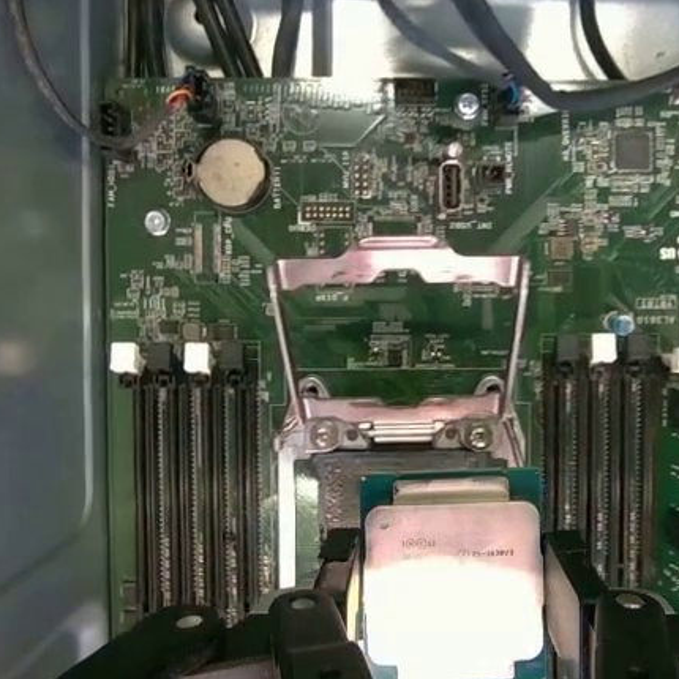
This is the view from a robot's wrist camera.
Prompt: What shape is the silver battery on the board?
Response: It is round and flat, like a coin.

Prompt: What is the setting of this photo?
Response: Inside an open computer case

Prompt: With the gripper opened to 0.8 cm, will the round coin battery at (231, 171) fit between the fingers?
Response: no

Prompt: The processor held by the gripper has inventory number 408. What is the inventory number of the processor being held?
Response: Number 408

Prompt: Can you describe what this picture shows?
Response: A black gripper holds a processor near an open socket on a green circuit board, with memory slots on both sides and cables along the top.

